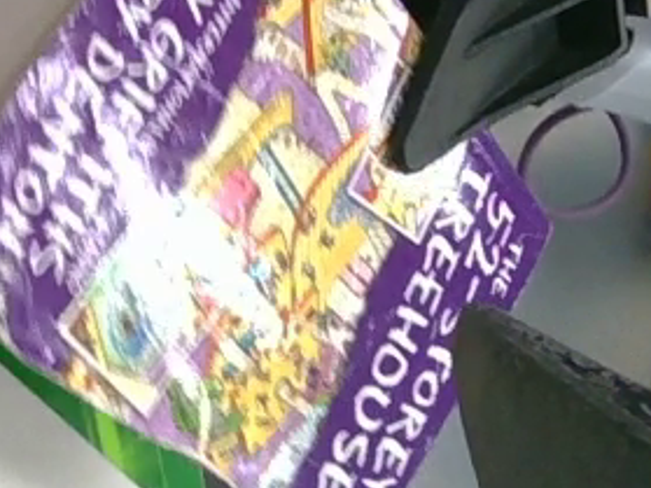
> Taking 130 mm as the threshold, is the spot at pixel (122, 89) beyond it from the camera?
yep
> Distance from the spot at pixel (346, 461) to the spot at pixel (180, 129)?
approximately 121 mm
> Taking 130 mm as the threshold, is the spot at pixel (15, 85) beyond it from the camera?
yep
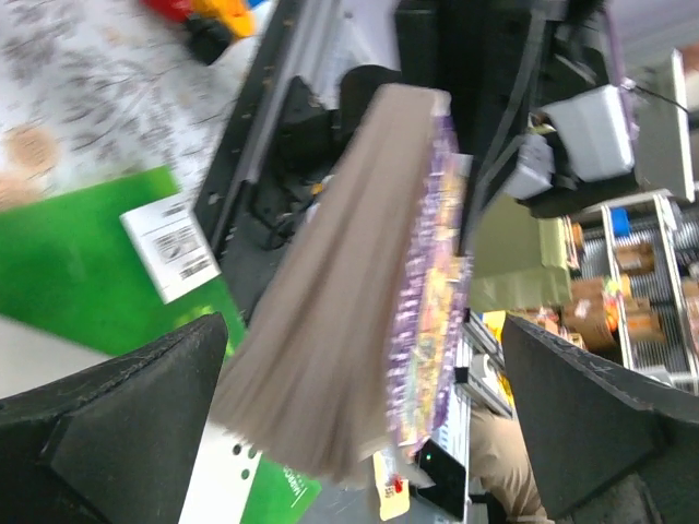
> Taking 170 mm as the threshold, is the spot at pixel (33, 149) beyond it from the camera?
yep
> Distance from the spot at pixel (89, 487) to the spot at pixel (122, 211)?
approximately 291 mm
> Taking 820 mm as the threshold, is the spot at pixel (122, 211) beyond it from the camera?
nope
